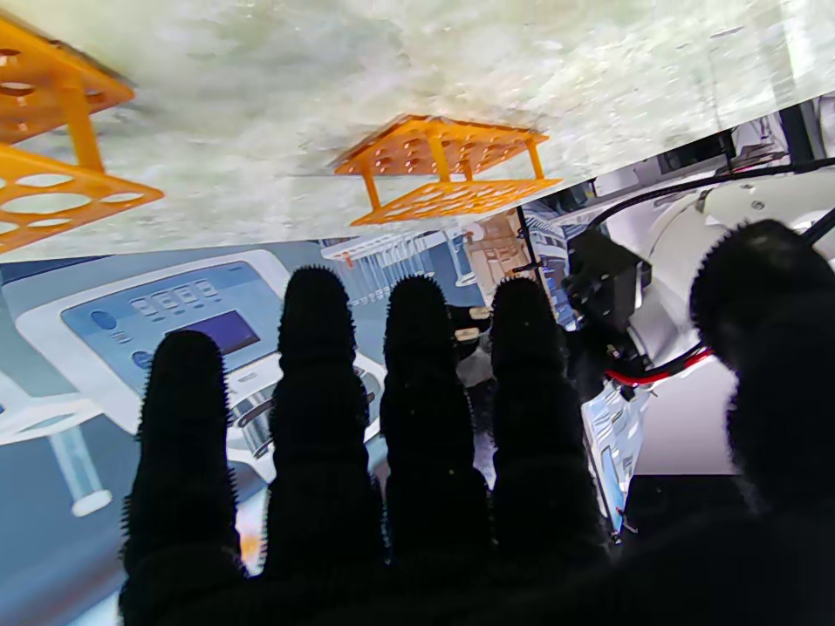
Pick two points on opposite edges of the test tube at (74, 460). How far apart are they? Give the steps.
Physical size ≈ 9.9 cm
Edges: (63, 430), (94, 511)
Apparent size = sqrt((94 - 63)^2 + (511 - 430)^2) = 87 px
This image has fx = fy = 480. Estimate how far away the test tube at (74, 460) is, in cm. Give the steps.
Distance = focal length * physical size / apparent size = 480 * 9.9 / 87 = 54.6 cm
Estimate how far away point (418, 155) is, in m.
0.419
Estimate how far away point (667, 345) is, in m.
0.264
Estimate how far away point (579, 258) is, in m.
0.251
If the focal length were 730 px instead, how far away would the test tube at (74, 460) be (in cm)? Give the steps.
Distance = focal length * physical size / apparent size = 730 * 9.9 / 87 = 83.1 cm
